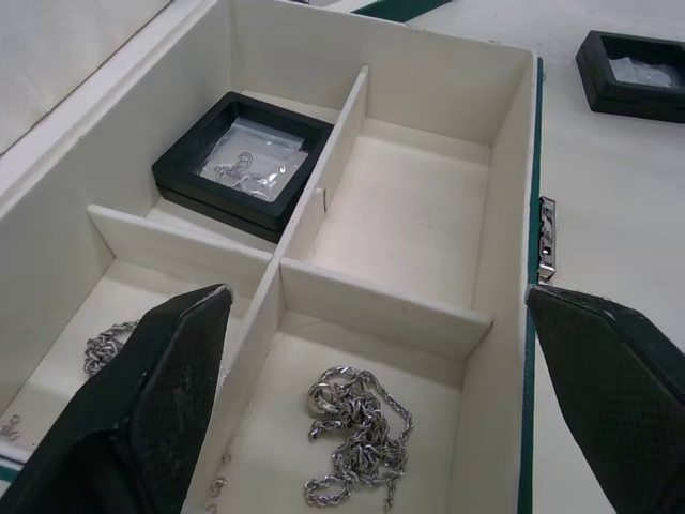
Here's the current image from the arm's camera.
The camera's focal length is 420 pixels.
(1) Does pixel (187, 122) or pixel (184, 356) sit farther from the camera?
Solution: Pixel (187, 122).
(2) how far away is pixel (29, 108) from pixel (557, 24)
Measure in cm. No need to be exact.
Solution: 39 centimeters.
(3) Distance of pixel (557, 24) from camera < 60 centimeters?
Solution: Yes.
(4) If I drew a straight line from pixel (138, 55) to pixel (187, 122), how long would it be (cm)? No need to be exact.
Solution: 4 centimeters.
